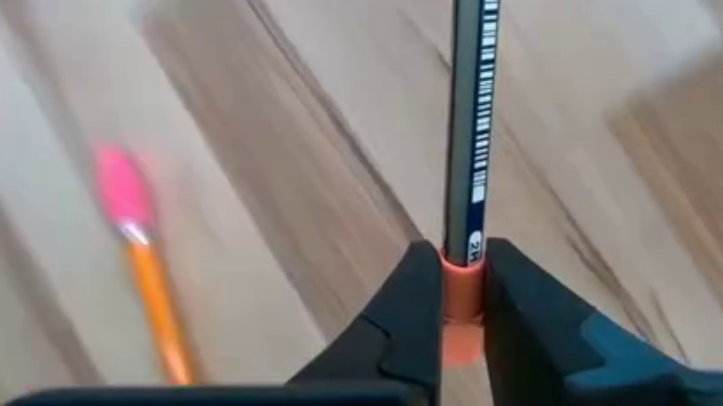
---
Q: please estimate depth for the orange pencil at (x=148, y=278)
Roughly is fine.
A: The orange pencil at (x=148, y=278) appears at a camera distance of 192 millimeters.
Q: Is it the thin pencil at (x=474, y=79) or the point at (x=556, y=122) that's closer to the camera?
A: For the thin pencil at (x=474, y=79) versus the point at (x=556, y=122), closer to the camera is the thin pencil at (x=474, y=79).
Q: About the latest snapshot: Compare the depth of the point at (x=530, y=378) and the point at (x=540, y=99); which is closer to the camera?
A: From the camera's viewpoint, the closer of the point at (x=530, y=378) and the point at (x=540, y=99) is the point at (x=530, y=378).
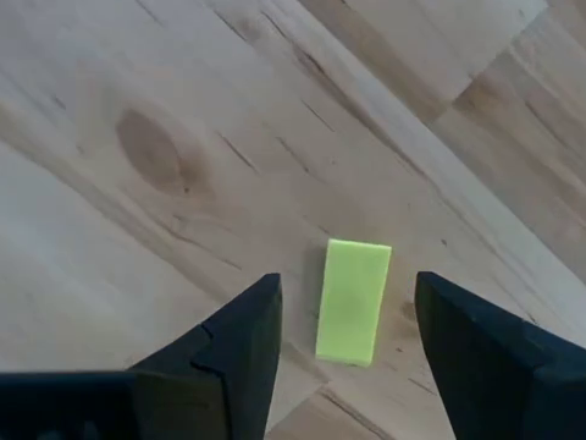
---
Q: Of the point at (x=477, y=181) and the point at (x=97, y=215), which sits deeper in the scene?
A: From the camera's viewpoint, the farther of the point at (x=477, y=181) and the point at (x=97, y=215) is the point at (x=97, y=215).
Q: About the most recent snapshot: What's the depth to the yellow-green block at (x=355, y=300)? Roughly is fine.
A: The depth at the yellow-green block at (x=355, y=300) is 132 millimeters.
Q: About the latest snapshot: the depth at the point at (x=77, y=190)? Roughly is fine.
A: The z-distance from the camera to the point at (x=77, y=190) is 138 millimeters.
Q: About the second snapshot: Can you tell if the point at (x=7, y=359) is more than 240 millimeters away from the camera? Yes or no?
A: no
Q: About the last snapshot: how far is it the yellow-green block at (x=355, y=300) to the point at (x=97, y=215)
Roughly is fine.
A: The Euclidean distance from the yellow-green block at (x=355, y=300) to the point at (x=97, y=215) measures 93 millimeters.
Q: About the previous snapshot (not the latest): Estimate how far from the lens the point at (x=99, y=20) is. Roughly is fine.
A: The camera is separated from the point at (x=99, y=20) by 186 millimeters.
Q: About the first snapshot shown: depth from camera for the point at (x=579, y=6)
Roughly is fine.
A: The point at (x=579, y=6) lies at roughly 130 millimeters from the camera.
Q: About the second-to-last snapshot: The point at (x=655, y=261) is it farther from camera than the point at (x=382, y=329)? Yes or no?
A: yes
